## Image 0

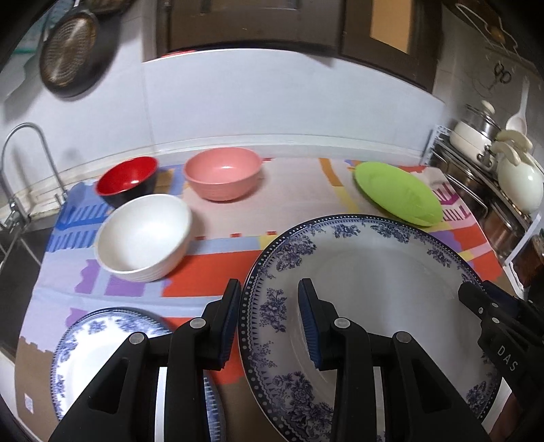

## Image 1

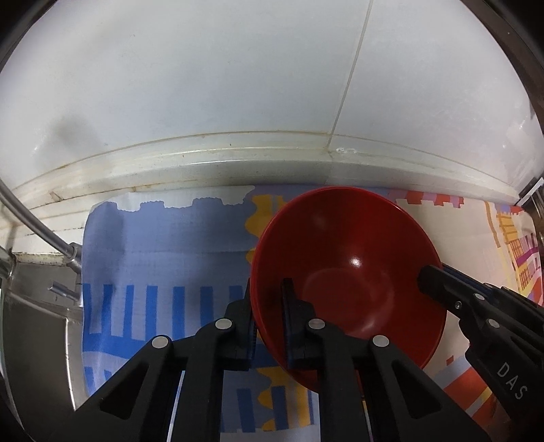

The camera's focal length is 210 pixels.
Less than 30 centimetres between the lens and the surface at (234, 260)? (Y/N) Y
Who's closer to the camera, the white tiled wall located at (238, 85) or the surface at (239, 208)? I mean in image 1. the white tiled wall located at (238, 85)
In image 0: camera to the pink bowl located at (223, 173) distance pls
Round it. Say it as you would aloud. thirty-six centimetres
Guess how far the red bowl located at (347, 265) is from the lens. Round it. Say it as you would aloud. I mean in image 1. fourteen centimetres
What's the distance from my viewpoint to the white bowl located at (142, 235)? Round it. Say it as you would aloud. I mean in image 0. twenty-five centimetres
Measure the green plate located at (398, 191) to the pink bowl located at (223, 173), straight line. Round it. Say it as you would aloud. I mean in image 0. thirty-six centimetres
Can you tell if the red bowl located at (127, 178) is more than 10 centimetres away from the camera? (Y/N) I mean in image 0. Y
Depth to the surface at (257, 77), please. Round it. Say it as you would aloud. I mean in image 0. thirty-one centimetres
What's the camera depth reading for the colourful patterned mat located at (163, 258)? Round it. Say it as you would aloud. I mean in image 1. fifteen centimetres
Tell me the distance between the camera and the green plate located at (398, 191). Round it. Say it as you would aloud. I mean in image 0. thirty-eight centimetres
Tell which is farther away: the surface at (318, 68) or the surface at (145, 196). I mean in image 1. the surface at (145, 196)
